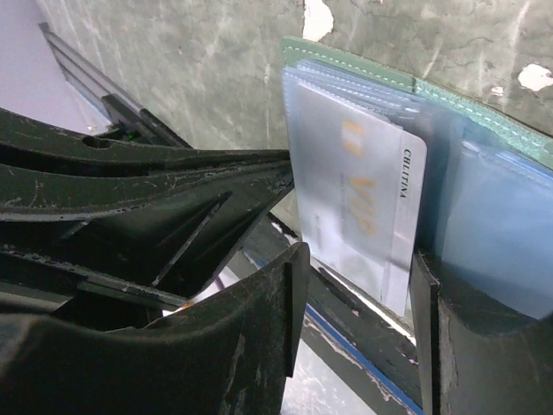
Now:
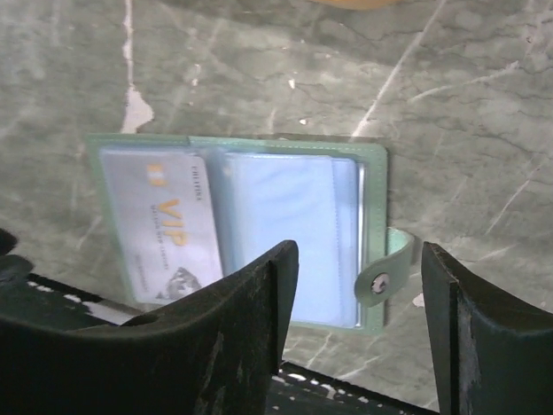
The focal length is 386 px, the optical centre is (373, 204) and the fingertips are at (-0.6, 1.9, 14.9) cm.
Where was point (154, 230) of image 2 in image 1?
[339, 201]
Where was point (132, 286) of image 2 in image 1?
[308, 246]
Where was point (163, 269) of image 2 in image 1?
[339, 246]
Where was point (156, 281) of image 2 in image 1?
[335, 252]
